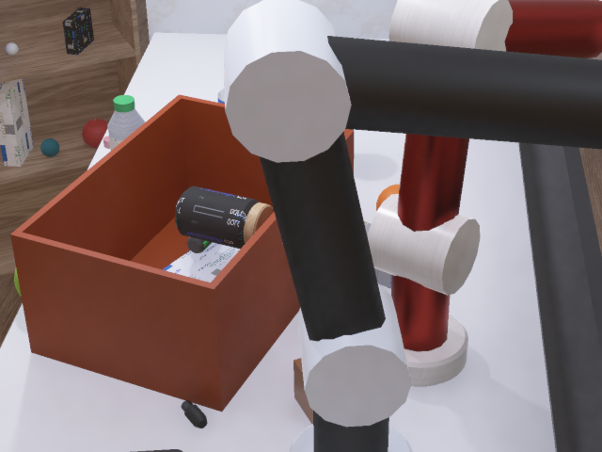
Camera distance of the jar at (219,217)? (in meters) Answer: Its depth is about 1.40 metres.
What's the spatial distance between the jar at (219,217) and the plug at (194,414)? (in meters) Answer: 0.24 metres or so.
Give me the range from the camera to the plug at (194,414). (in meters) Answer: Around 1.30 metres.
Seen from the camera, which is farther off, pixel (413,314) or pixel (335,411)? Answer: Probably pixel (413,314).
Compute the norm of the vector from pixel (81,363) to pixel (413,314). (in meters) Answer: It's about 0.40 metres.
Pixel (81,363) — depth? (in meters) Answer: Close to 1.39 metres.
When you look at this picture and think about how far things are from the camera, which would you say is nearer, pixel (312,405) or pixel (452,284)? Answer: Going with pixel (312,405).
how far is it pixel (335,411) to pixel (312,405)
(in meters) Answer: approx 0.02 metres
